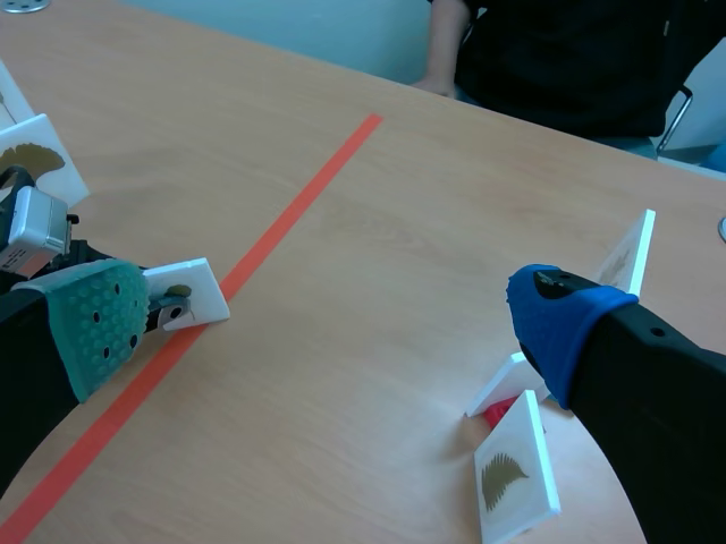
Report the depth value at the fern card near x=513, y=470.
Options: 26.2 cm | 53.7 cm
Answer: 26.2 cm
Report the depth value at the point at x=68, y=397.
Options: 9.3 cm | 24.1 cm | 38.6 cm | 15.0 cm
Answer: 9.3 cm
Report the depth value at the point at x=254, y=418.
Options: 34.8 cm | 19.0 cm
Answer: 34.8 cm
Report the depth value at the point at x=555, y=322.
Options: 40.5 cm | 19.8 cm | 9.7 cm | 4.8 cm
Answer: 9.7 cm
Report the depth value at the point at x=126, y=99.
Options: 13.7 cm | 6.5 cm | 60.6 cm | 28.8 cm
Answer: 60.6 cm
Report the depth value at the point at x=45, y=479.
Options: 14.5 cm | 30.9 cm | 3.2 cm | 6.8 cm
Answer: 30.9 cm
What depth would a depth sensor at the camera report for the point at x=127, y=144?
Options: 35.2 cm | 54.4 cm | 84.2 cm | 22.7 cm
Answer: 54.4 cm
